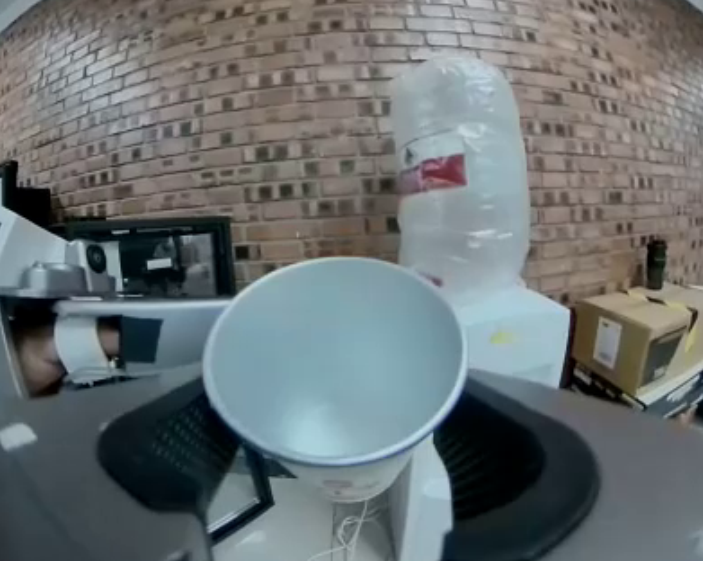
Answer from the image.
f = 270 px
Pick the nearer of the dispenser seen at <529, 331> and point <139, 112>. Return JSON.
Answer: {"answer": "dispenser seen at <529, 331>"}
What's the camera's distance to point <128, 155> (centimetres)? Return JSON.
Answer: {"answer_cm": 72}
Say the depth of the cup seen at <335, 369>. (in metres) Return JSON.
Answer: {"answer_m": 0.10}
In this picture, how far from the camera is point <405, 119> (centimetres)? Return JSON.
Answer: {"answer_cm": 45}
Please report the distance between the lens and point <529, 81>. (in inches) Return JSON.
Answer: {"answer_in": 27}
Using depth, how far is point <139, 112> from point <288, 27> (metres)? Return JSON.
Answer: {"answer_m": 0.60}
